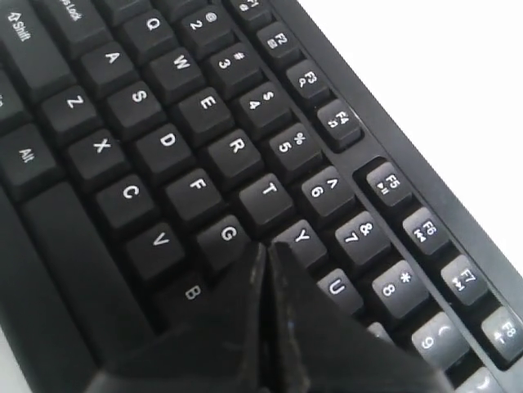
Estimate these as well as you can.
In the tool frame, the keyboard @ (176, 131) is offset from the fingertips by 3.0 cm left, 4.1 cm up and 3.4 cm forward.
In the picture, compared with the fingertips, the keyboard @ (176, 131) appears higher.
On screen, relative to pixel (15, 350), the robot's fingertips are higher.
